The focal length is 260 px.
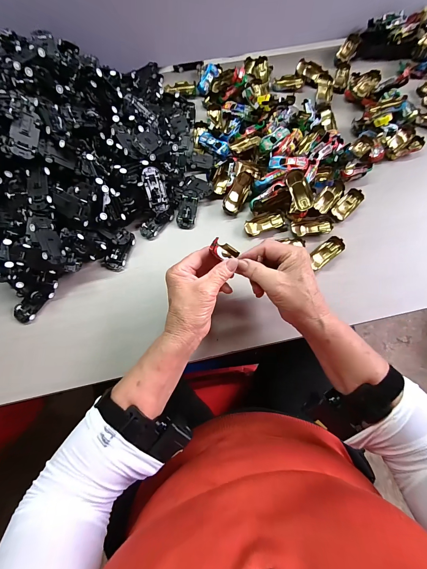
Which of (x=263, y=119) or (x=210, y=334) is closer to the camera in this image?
(x=210, y=334)

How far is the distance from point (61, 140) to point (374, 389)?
49.5 cm

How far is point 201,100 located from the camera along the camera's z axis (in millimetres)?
524

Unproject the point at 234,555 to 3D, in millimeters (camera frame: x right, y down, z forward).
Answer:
(14, 184, 178)

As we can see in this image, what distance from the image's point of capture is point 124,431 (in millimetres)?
272

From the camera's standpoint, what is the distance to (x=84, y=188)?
369 mm

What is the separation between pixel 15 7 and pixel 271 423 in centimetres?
170.7

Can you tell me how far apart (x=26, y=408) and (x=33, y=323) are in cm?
83.2

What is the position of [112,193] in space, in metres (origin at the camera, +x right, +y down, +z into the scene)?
(-0.149, -0.135, 0.389)

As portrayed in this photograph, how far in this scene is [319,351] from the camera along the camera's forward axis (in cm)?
30.5

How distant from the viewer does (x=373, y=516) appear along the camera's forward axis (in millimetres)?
191

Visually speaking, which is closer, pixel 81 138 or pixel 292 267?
pixel 292 267

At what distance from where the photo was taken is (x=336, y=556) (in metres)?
0.170

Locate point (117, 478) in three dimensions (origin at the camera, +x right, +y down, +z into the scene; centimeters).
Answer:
(-9.9, 20.2, 27.4)

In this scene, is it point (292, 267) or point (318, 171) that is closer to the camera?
point (292, 267)

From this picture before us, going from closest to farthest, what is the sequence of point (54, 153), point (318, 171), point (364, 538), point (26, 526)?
1. point (364, 538)
2. point (26, 526)
3. point (54, 153)
4. point (318, 171)

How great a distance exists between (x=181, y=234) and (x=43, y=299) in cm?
22.9

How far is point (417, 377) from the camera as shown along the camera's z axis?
1051 mm

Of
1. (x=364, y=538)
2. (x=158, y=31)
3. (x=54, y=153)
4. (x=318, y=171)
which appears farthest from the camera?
(x=158, y=31)

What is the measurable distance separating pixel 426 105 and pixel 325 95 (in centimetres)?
20.1

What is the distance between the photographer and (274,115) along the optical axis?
481mm

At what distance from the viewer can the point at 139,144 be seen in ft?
1.282

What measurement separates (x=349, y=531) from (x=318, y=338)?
6.15 inches
